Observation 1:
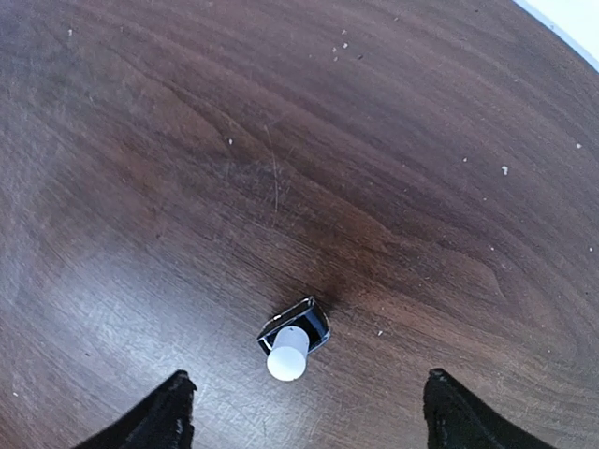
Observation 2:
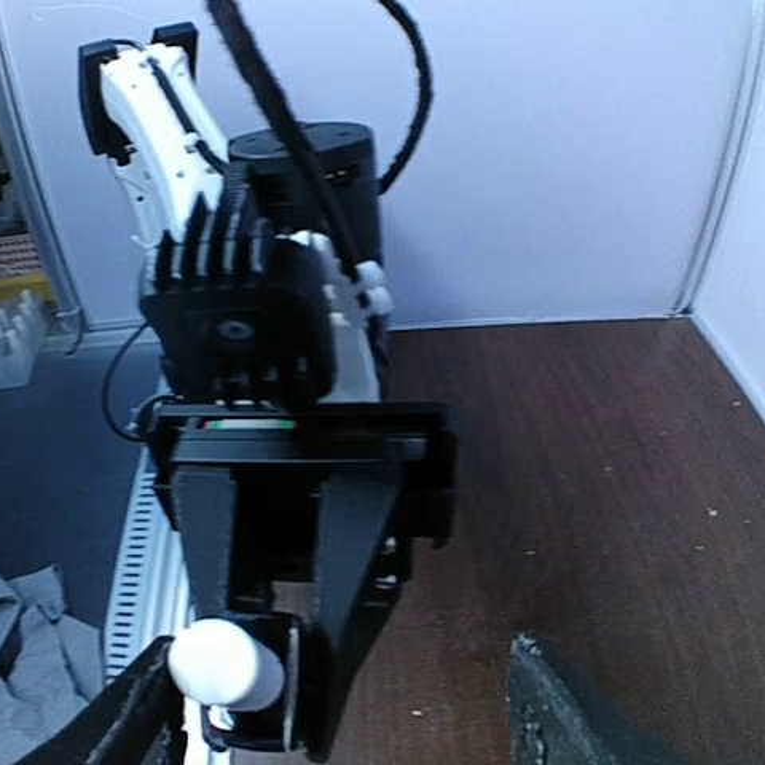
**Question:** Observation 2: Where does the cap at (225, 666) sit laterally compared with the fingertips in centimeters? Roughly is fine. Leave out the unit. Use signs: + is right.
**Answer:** -2

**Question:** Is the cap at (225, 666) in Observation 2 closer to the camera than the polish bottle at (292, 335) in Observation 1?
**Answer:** Yes.

